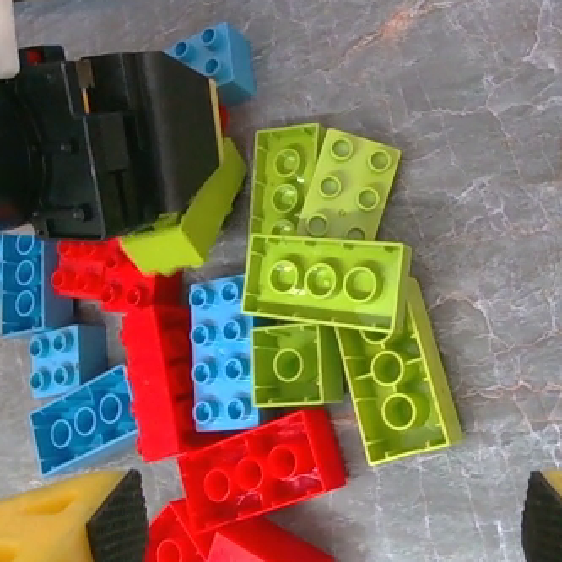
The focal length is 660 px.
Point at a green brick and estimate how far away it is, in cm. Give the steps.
Position in the image: (397, 380)
Opposite edges: (348, 384), (439, 360)
Size in the image = √((439 − 348)² + (384 − 360)²) = 94 px
Real size ≈ 3.5 cm
Depth = focal length × real size / size in the image = 660 × 3.5 / 94 = 24.6 cm
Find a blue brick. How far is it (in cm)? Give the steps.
Position in the image: (220, 54)
Opposite edges: (196, 35), (256, 90)
Size in the image = √((256 − 196)² + (90 − 35)²) = 81 px
Real size ≈ 3.7 cm
Depth = focal length × real size / size in the image = 660 × 3.7 / 81 = 30.1 cm
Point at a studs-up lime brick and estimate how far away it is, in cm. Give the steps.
Position in the image: (355, 166)
Opposite edges: (312, 180), (383, 202)
Size in the image = √((383 − 312)² + (202 − 180)²) = 74 px
Real size ≈ 3.0 cm
Depth = focal length × real size / size in the image = 660 × 3.0 / 74 = 26.8 cm
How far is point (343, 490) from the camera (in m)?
0.264
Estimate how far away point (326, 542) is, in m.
0.264
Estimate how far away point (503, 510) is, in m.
0.236
